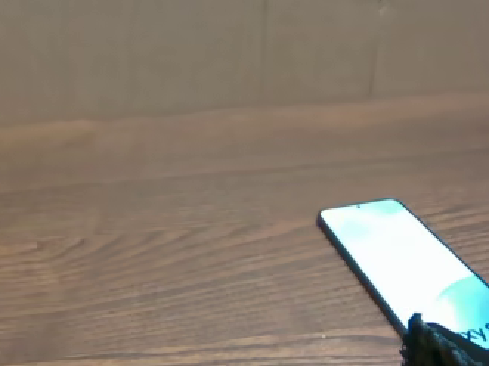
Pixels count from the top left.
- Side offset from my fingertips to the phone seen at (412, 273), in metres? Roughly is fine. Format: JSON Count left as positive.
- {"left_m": -0.16}
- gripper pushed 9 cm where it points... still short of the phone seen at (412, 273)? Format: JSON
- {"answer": true}
